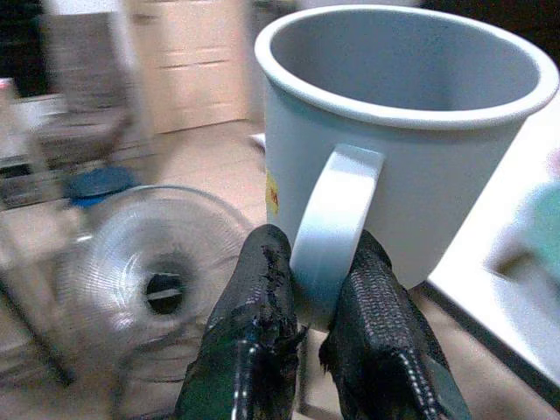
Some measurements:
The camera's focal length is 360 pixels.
nearer the camera? point (x=383, y=44) or point (x=46, y=363) The closer one is point (x=383, y=44).
For this image, is point (x=350, y=28) less than 260 millimeters away from the camera? Answer yes or no. yes
At which pixel can you see the pale mug, and how far away, in millimeters? (x=399, y=132), 79 millimeters
